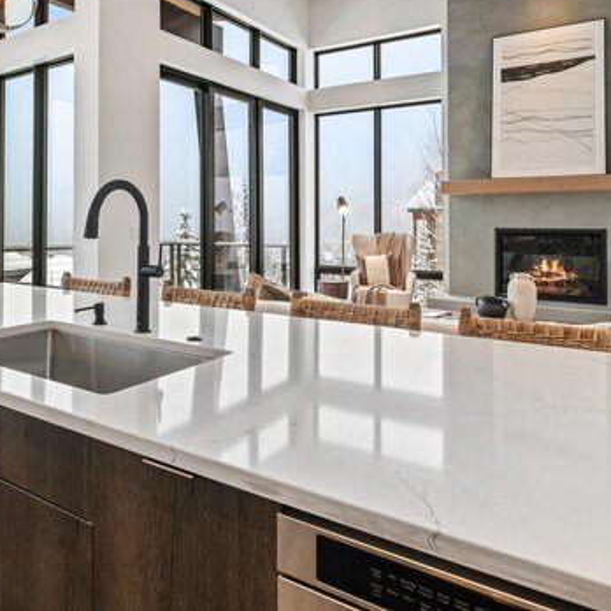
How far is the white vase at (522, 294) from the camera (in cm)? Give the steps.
Edges: (522, 272), (522, 321)
Physical size ≈ 29.2 cm
Size in the image = 321 − 272 = 49 px
Focal length ≈ 560 px
Distance = focal length × physical size / size in the image = 560 × 29.2 / 49 = 333.7 cm
